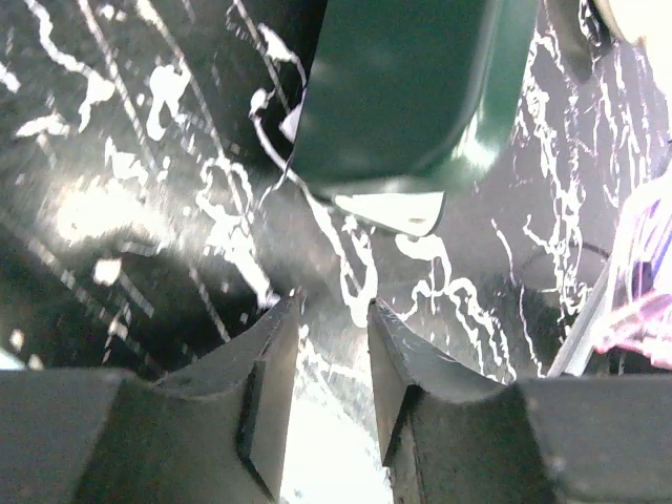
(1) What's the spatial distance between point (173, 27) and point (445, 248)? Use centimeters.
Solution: 15.2 cm.
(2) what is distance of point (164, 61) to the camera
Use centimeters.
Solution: 11.8 cm.
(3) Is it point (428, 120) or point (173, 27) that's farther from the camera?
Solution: Point (173, 27).
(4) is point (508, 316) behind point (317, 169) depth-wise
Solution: Yes.
